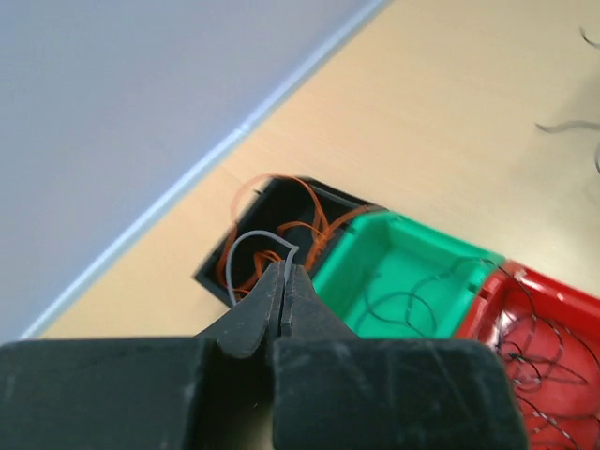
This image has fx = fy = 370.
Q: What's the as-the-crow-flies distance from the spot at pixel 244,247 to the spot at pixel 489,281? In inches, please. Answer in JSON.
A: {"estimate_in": 9.3}
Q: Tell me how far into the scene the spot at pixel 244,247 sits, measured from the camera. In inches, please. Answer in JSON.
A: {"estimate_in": 15.5}
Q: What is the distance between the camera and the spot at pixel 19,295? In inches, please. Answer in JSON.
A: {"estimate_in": 20.6}
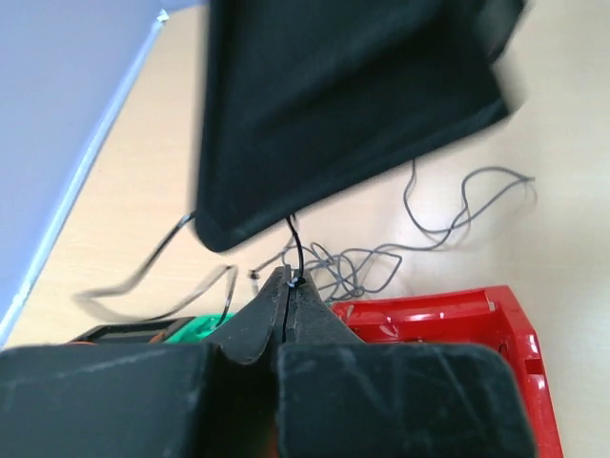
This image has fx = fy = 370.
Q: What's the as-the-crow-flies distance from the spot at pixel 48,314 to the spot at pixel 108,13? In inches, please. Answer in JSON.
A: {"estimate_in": 18.5}
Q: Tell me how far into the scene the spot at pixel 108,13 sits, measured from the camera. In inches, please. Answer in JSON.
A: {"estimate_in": 23.1}
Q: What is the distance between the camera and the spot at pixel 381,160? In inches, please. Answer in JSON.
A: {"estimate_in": 3.1}
